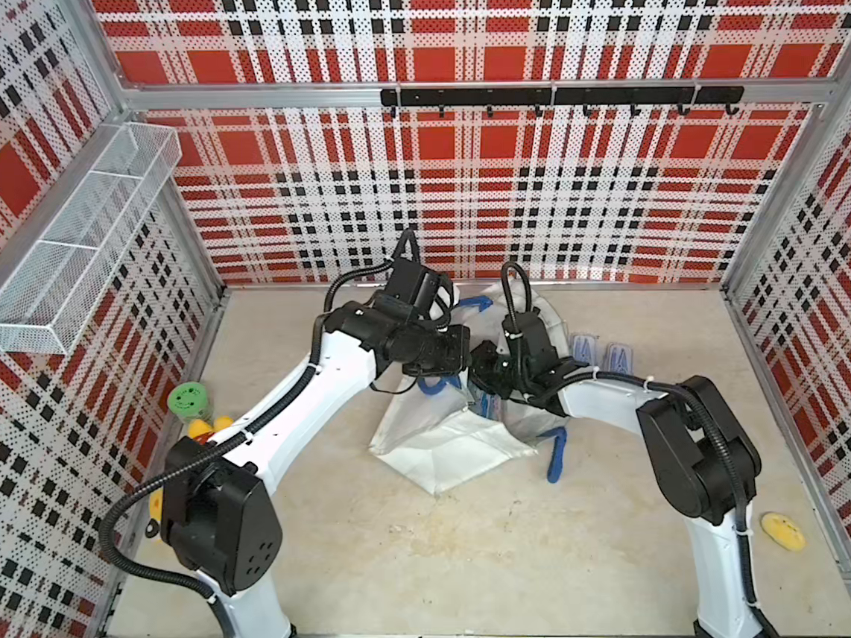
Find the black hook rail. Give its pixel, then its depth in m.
(489, 98), 0.885 m
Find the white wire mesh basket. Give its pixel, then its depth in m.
(42, 307), 0.695 m
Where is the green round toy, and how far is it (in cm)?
(188, 399), 99.5 cm
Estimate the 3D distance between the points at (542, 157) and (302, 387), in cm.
71.5
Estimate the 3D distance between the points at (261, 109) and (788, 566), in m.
1.15
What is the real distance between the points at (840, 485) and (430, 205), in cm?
90.9
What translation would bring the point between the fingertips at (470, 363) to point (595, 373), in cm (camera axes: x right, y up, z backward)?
15.5, -0.7, 13.7
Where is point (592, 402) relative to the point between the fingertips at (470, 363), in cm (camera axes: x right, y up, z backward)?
15.0, -4.3, 14.2
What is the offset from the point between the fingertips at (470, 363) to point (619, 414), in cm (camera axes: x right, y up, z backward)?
17.2, -5.3, 18.8
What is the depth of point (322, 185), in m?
1.08
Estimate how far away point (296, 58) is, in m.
0.88
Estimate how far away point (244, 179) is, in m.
1.06
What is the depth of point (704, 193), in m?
1.09
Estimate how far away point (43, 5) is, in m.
0.77
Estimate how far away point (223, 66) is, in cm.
88.9
